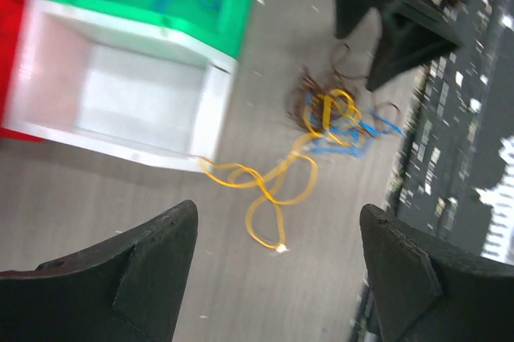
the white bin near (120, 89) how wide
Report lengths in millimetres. approximately 120 mm
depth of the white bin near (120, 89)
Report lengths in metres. approximately 0.353 m
